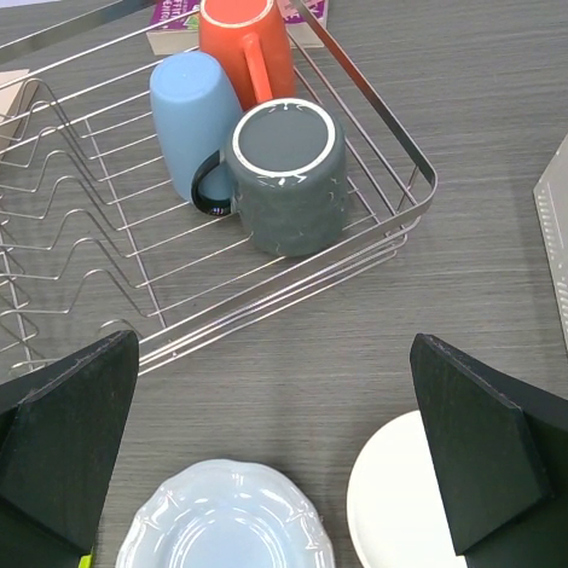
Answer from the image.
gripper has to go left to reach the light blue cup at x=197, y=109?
Yes

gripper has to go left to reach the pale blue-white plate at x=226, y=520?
Yes

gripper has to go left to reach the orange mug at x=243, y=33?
Yes

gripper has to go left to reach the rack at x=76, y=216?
Yes

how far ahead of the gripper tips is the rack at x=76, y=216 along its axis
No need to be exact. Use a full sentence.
Moving straight along its axis, the tool tip reaches the level of the rack at x=76, y=216 after 27 centimetres.

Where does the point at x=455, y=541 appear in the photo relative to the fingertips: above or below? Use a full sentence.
The point at x=455, y=541 appears below the fingertips in the photo.

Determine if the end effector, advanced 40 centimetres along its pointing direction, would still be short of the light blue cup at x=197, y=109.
No

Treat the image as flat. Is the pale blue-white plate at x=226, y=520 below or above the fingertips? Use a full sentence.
In the image, the pale blue-white plate at x=226, y=520 is below the fingertips.

